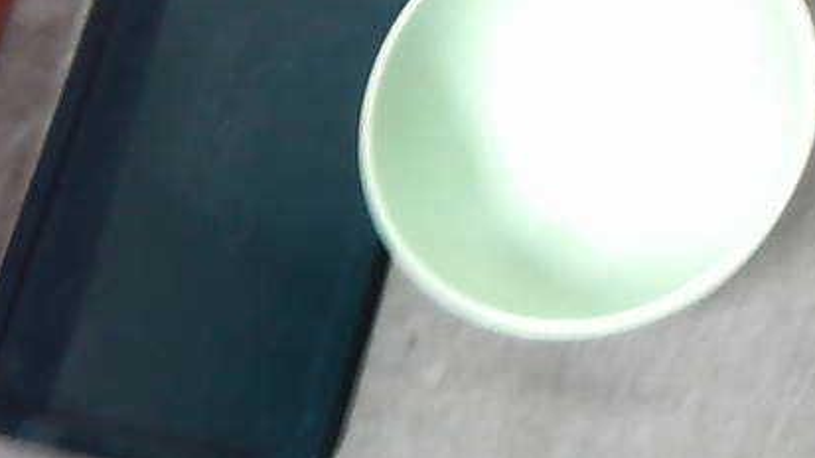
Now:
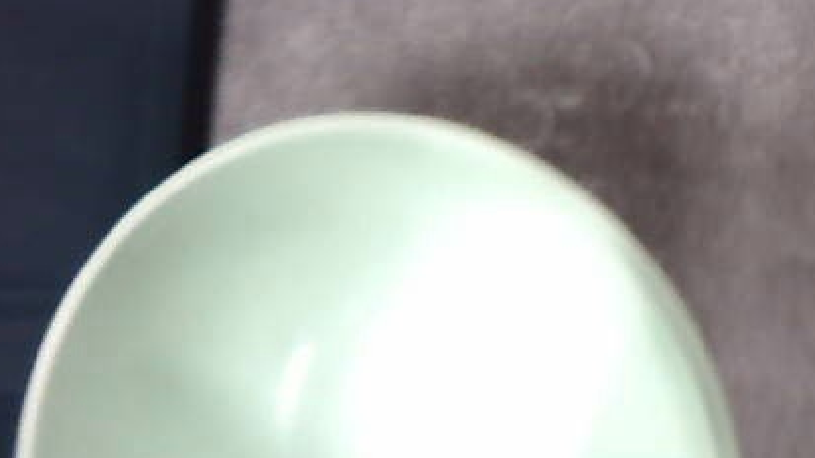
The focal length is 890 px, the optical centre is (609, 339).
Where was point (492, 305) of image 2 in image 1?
[646, 76]
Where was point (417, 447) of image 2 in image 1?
[586, 170]
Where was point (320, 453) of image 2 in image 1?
[519, 176]
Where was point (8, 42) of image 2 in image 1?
out of view
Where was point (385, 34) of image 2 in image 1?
out of view
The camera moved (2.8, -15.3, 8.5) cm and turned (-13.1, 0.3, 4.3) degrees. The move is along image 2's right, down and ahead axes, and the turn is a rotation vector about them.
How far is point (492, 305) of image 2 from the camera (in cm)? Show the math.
In image 1: (646, 76)
Lens distortion: small
Without the rotation = (646, 76) rotated by (13.1, -0.3, -4.3) degrees = (615, -168)
Parallax in y = -168 - 305 = -473 px
Pixels from centre = -168 - 339 = -507 px
Depth = (focal length * move down - pixels from centre * move ahead) / parallax = (890 * (-15.3) - (-507) * 8.5) / (-473) = (-13617 - (-4309.5)) / (-473) = -9307.5 / (-473) = 19.7 cm
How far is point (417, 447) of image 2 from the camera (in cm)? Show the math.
In image 1: (586, 170)
Lens distortion: small
Without the rotation = (586, 170) rotated by (13.1, -0.3, -4.3) degrees = (558, -52)
Parallax in y = -52 - 447 = -499 px
Pixels from centre = -52 - 339 = -391 px
Depth = (focal length * move down - pixels from centre * move ahead) / parallax = (890 * (-15.3) - (-391) * 8.5) / (-499) = (-13617 - (-3323.5)) / (-499) = -10293.5 / (-499) = 20.6 cm
